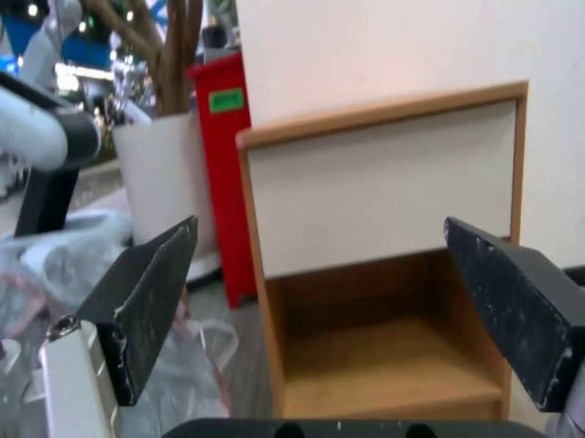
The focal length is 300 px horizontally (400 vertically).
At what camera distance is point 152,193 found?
1.02 metres

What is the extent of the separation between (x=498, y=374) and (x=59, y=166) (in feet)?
4.41

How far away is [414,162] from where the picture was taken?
402 millimetres

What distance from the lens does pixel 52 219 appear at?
3.819ft

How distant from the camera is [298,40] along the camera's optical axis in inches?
26.86

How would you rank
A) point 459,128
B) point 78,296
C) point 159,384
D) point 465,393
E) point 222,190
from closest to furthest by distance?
1. point 459,128
2. point 465,393
3. point 159,384
4. point 78,296
5. point 222,190

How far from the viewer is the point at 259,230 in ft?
1.41

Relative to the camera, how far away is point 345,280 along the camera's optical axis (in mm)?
783

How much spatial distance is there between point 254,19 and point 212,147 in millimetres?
319

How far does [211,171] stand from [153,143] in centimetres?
22.9

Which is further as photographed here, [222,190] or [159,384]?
[222,190]

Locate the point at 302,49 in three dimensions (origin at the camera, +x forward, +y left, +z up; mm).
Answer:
(686, -23, 291)

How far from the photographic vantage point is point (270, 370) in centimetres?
49.3

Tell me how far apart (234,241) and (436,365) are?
0.62 metres

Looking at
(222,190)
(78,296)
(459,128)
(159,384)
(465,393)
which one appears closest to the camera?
(459,128)

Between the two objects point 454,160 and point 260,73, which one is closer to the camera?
point 454,160

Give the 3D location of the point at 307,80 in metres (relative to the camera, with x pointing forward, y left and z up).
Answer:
(0.700, -0.035, 0.242)

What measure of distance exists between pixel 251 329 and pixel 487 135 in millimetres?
699

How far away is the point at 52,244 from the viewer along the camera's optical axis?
101.0cm

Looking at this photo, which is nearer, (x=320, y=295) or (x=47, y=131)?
(x=320, y=295)

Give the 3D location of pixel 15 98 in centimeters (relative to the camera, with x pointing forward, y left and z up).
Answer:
(100.1, 92.6, 30.3)

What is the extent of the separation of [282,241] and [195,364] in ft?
1.11

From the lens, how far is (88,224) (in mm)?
1208
